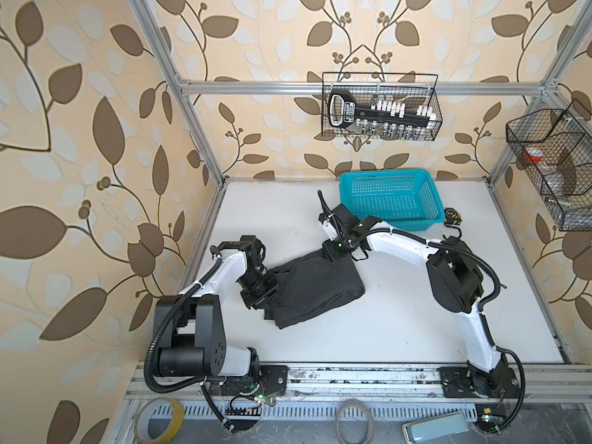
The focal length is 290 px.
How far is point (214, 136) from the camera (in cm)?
109.7
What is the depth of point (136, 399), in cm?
73.2
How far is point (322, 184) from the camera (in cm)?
121.8
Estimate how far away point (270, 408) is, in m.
0.720
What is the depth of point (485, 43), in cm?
84.2
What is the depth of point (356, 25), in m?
0.809
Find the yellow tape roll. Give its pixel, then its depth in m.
(142, 419), 0.676 m
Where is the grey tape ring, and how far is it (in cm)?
(351, 401), 73.5 cm
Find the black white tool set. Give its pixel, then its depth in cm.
(343, 111), 86.6 cm
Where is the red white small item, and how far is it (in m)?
(531, 152), 0.892 m
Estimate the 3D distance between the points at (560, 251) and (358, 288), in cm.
64.6
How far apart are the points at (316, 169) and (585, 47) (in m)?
0.937
